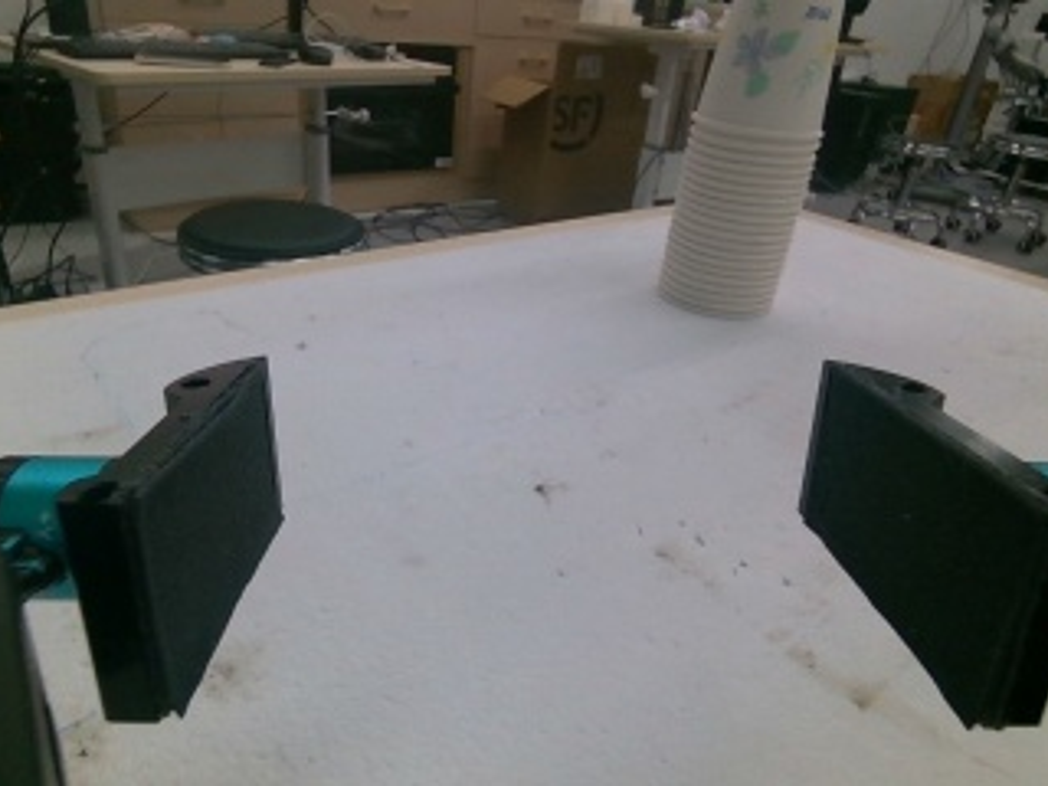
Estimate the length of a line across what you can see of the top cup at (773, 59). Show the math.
True size ≈ 5.8 cm
Edge pixels: (719, 49), (829, 71)
Size in the image = √((829 - 719)² + (71 - 49)²) = 112 px
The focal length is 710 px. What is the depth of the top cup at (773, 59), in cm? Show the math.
Distance = focal length · true size / size in the image = 710 · 5.8 / 112 = 36.8 cm
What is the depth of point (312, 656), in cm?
19.4
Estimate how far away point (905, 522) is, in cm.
8.5
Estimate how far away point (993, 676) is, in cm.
7.1
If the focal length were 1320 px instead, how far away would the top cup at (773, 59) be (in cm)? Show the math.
Distance = focal length · true size / size in the image = 1320 · 5.8 / 112 = 68.4 cm
